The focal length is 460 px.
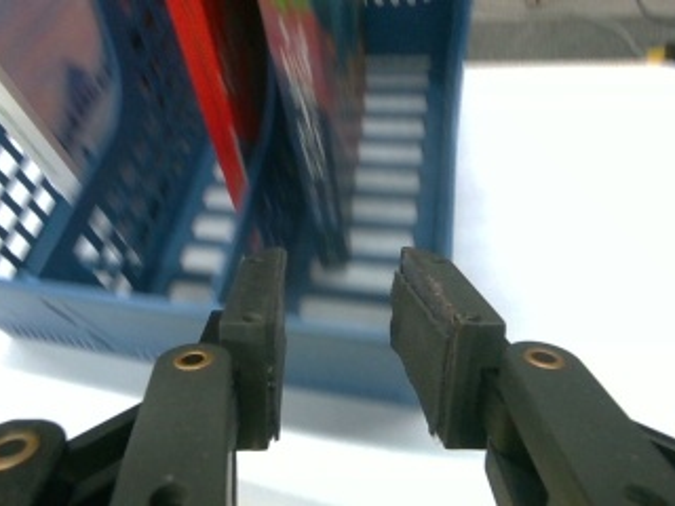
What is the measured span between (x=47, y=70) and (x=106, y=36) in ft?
0.14

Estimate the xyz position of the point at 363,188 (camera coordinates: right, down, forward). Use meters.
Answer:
(0.016, -0.041, 0.296)

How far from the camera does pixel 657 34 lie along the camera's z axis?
132.9 centimetres

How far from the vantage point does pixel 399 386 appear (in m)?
0.20

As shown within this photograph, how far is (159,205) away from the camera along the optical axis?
27.2cm

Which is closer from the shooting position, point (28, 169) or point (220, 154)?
point (220, 154)

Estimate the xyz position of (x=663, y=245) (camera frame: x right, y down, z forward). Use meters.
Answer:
(0.177, -0.004, 0.263)

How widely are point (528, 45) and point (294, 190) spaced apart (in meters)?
1.36

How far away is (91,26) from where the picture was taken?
0.21 meters

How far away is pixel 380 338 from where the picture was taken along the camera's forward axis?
154mm

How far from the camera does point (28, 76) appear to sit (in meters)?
0.18

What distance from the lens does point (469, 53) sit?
135.7 centimetres

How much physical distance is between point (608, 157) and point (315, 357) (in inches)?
9.18

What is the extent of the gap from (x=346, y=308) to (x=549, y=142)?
17.5 centimetres

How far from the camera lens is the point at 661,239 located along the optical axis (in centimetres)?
26.5

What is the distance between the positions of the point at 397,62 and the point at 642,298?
0.740ft

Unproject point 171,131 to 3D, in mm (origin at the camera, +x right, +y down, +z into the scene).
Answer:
(-104, -76, 279)

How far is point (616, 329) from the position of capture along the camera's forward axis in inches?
9.47

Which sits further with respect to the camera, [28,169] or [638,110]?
[638,110]

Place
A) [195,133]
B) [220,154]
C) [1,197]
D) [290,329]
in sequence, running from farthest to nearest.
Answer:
1. [195,133]
2. [1,197]
3. [220,154]
4. [290,329]

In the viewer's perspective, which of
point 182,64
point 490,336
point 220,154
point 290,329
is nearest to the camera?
point 490,336

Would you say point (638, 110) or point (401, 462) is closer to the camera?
point (401, 462)

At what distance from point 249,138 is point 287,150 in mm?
44
